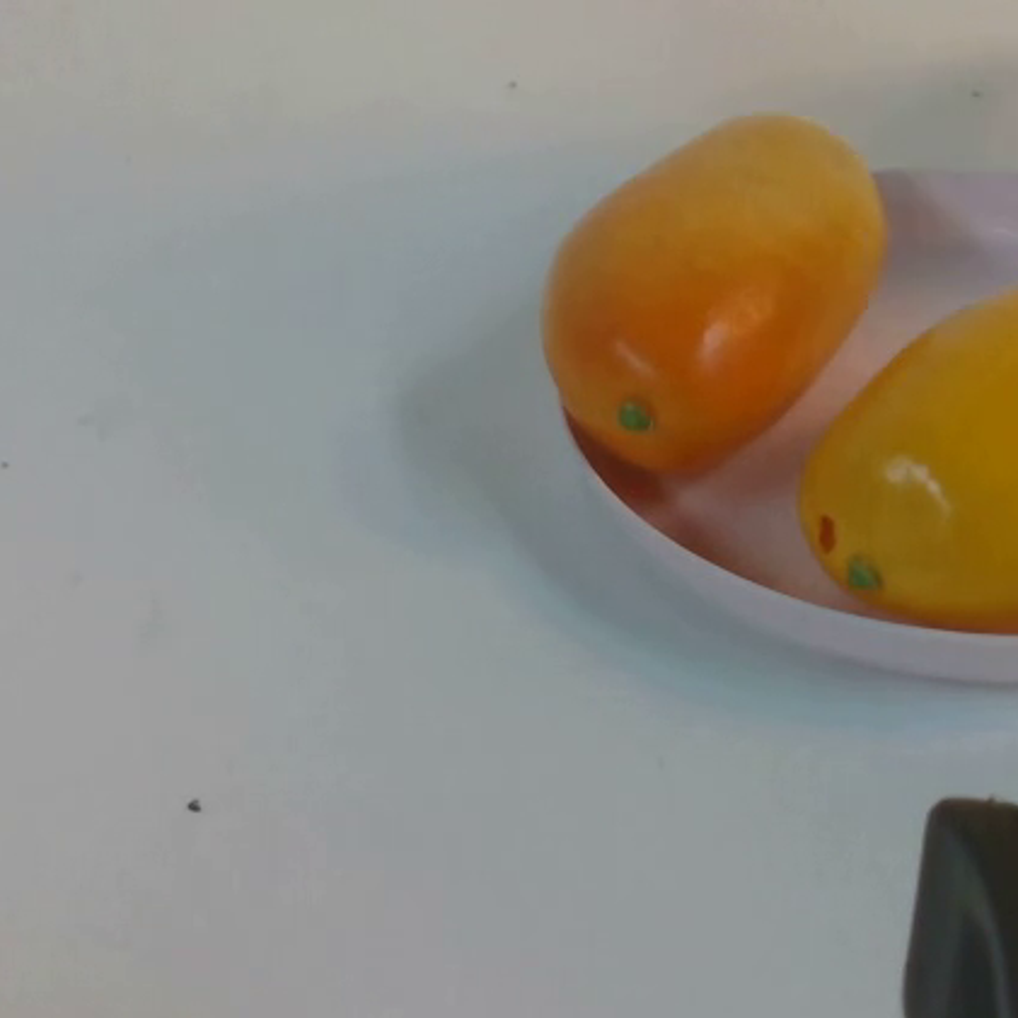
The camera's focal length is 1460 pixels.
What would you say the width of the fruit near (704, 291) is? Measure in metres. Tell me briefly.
Something like 0.06 m.
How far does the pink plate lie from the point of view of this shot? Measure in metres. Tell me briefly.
Roughly 0.40 m.
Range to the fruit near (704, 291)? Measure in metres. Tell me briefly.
Depth: 0.30 m.
